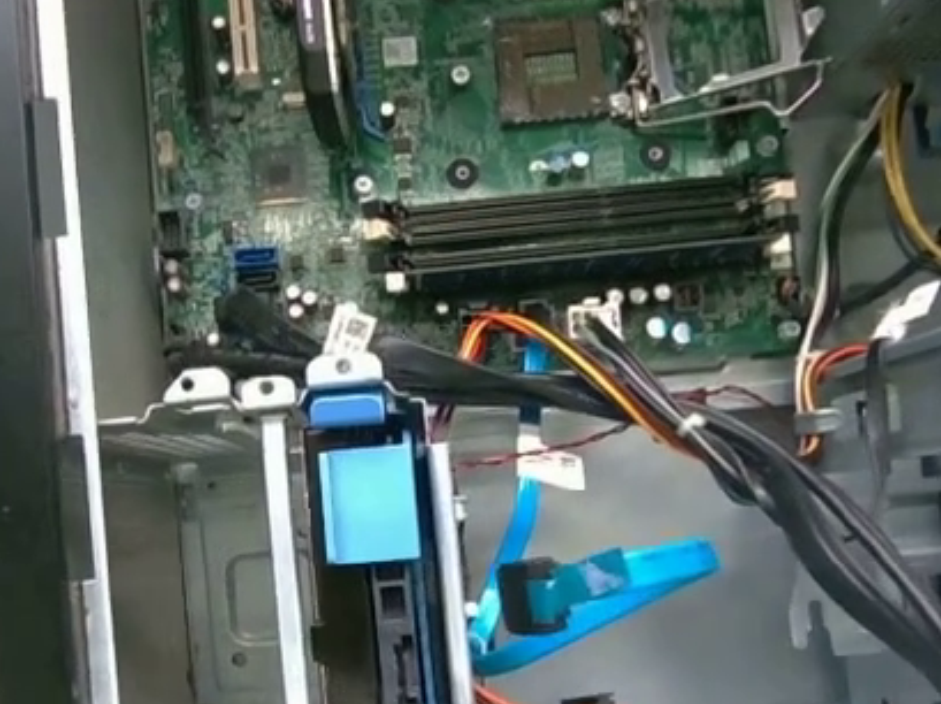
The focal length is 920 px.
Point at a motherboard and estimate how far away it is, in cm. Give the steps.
Location: (431, 109)
Edge pixels: (152, 135), (783, 135)
Size in pixels = 783 - 152 = 631 px
Real size ≈ 24.3 cm
Distance from the camera = focal length · real size / size in pixels = 920 · 24.3 / 631 = 35.4 cm
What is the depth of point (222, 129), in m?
0.356
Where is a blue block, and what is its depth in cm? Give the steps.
Location: (369, 488)
Edge pixels: (365, 448), (374, 563)
Size in pixels = √((374 - 365)² + (563 - 448)²) = 115 px
Real size ≈ 2.6 cm
Distance from the camera = focal length · real size / size in pixels = 920 · 2.6 / 115 = 20.8 cm
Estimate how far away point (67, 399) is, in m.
0.200
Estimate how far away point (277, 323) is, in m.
0.289
